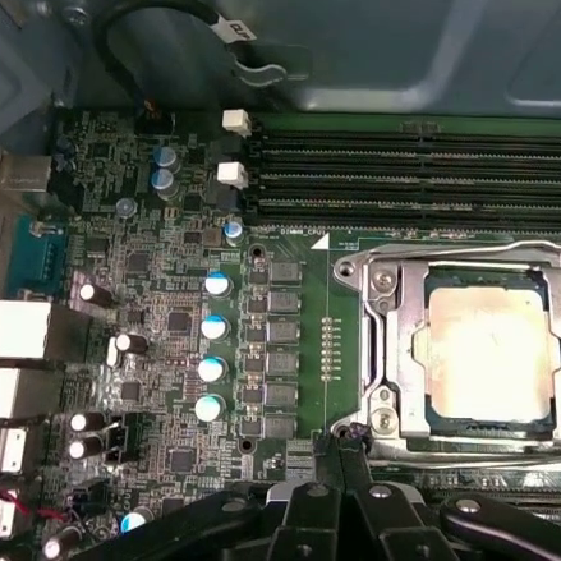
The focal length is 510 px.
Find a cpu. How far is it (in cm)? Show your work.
Location: (493, 343)
Edge pixels: (413, 350), (559, 357)
Size in pixels = sqrt((559 - 413)**2 + (357 - 350)**2) = 146 px
Physical size ~ 4.9 cm
Distance = focal length * physical size / size in pixels = 510 * 4.9 / 146 = 17.1 cm
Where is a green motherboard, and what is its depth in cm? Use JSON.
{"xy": [174, 268], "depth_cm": 18.4}
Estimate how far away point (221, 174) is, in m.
0.174
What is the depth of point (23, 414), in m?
0.151
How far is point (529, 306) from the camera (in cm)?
17.2
